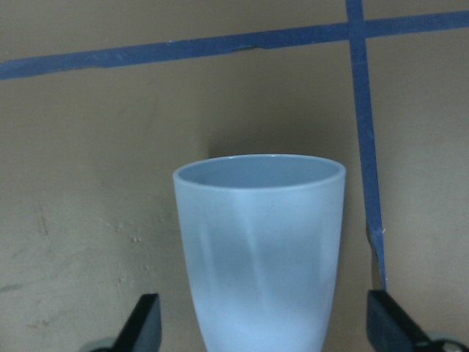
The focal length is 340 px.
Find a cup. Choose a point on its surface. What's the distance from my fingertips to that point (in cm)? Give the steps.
Where the fingertips would meet: pixel (261, 298), depth ≈ 16.0 cm
Cup: pixel (259, 214), depth ≈ 13.0 cm
Ahead = object depth - fingertip depth = 13.0 - 16.0 = -3.0 cm
Right of the fingertips ≈ -0.3 cm
Down from the fingertips ≈ -4.3 cm
Total distance = √(ahead² + right² + down²) = √((-3.0)² + (-0.3)² + (-4.3)²) = 5.3 cm
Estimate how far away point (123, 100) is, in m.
0.188
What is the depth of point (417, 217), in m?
0.214
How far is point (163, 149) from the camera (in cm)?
19.3
